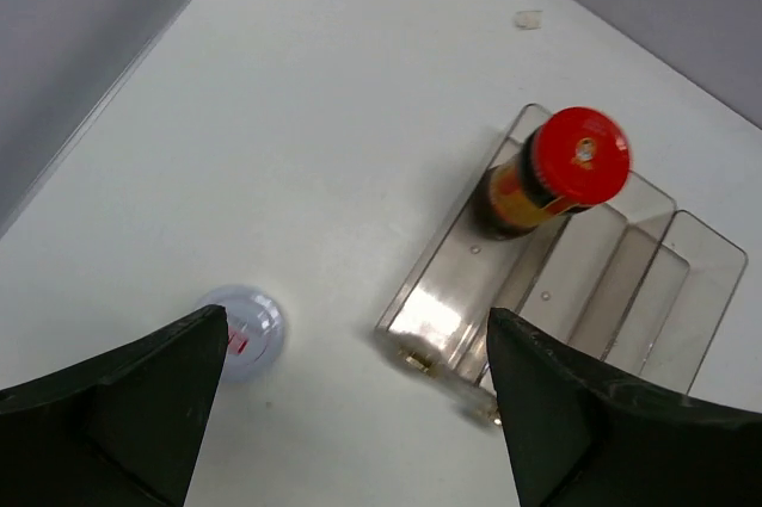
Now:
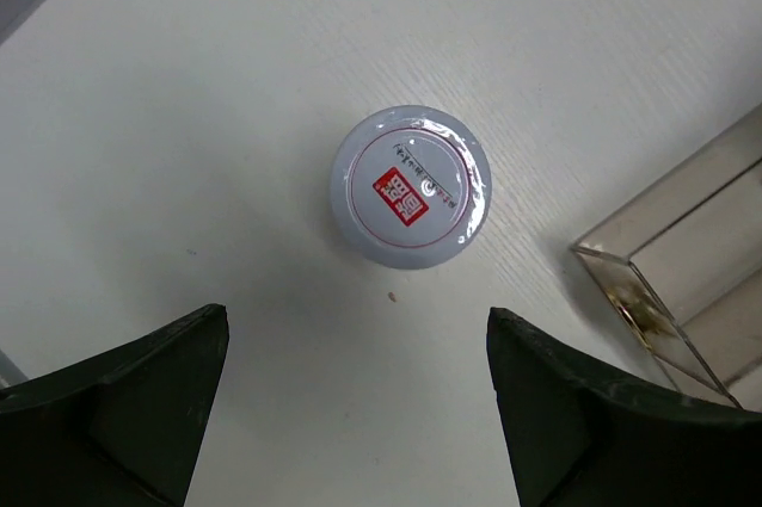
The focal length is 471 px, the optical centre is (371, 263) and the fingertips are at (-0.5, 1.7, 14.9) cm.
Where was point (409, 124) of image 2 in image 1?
[224, 296]
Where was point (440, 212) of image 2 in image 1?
[256, 338]
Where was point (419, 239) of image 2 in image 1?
[250, 358]
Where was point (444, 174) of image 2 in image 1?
[251, 316]
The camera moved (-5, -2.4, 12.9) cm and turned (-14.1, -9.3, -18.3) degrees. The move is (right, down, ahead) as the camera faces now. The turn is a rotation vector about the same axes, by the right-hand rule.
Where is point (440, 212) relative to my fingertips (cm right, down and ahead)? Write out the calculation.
Same point in image 1: (256, 338)
Lens distortion: small
Without the rotation = (256, 338) rotated by (14.1, 9.3, 18.3) degrees = (335, 196)
Shift in x = 335 - 440 = -105 px
Pixels from centre = 335 - 371 = -36 px
Depth = (focal length * move right - pixels from centre * move ahead) / shift = (471 * (-5) - (-36) * 12.9) / (-105) = (-2355 - (-464.4)) / (-105) = -1890.6 / (-105) = 18.0 cm
Right of the camera = (x - centre x) * depth / focal length = (440 - 371) * 18.0 / 471 = 2.6 cm
Down from the camera = (y - centre y) * depth / focal length = (212 - 263) * 18.0 / 471 = -1.9 cm
From the fingertips = (right, down, depth) - fingertips = (2.6, -1.9, 18.0) - (-0.5, 1.7, 14.9) = (3.1, -3.6, 3.1) cm
Would closing now pinch that exact spot? no
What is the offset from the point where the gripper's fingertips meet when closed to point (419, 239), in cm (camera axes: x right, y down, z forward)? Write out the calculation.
Same point in image 1: (250, 358)
Lens distortion: small
Without the rotation = (250, 358) rotated by (14.1, 9.3, 18.3) degrees = (324, 212)
Shift in x = 324 - 419 = -95 px
Pixels from centre = 324 - 371 = -47 px
Depth = (focal length * move right - pixels from centre * move ahead) / shift = (471 * (-5) - (-47) * 12.9) / (-95) = (-2355 - (-606.3)) / (-95) = -1748.7 / (-95) = 18.4 cm
Right of the camera = (x - centre x) * depth / focal length = (419 - 371) * 18.4 / 471 = 1.9 cm
Down from the camera = (y - centre y) * depth / focal length = (239 - 263) * 18.4 / 471 = -0.9 cm
From the fingertips = (right, down, depth) - fingertips = (1.9, -0.9, 18.4) - (-0.5, 1.7, 14.9) = (2.4, -2.6, 3.5) cm
Would closing now pinch that exact spot? no
